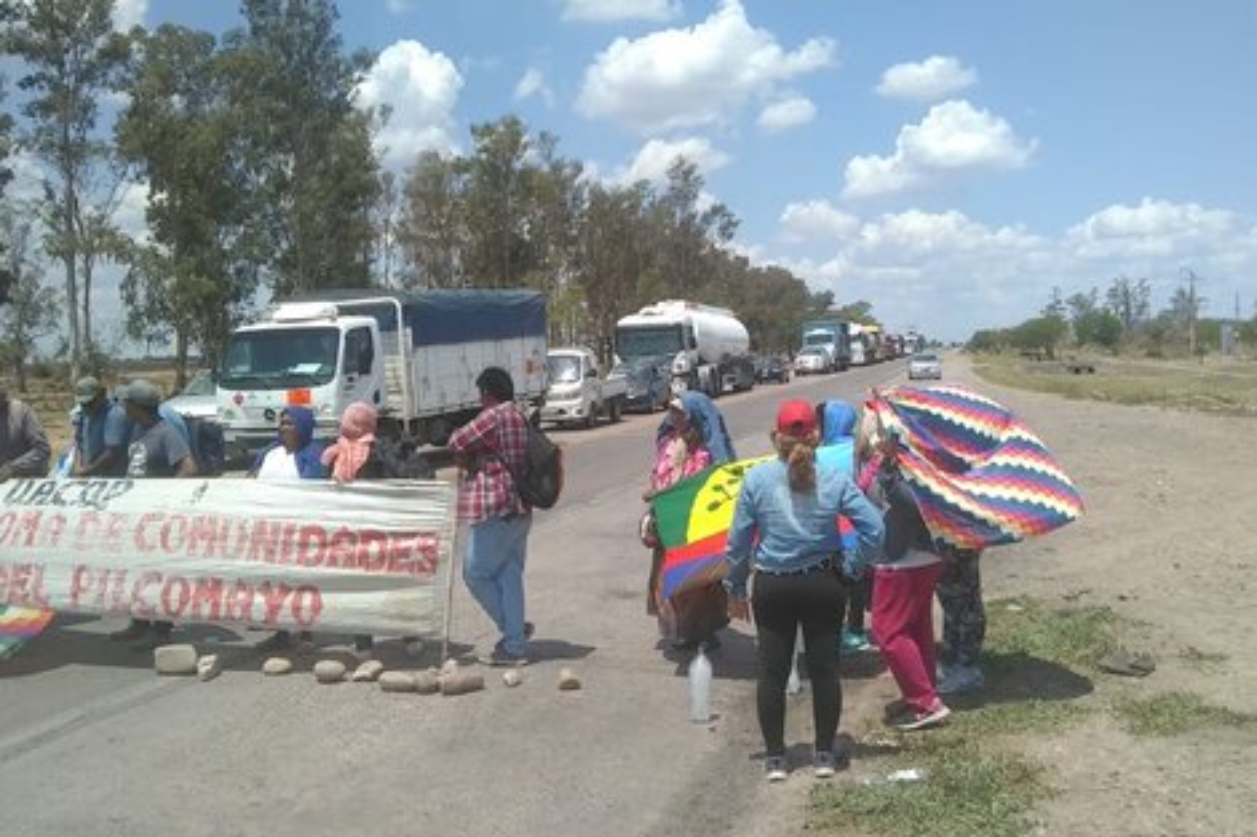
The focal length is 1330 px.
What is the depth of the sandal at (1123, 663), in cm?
771.1
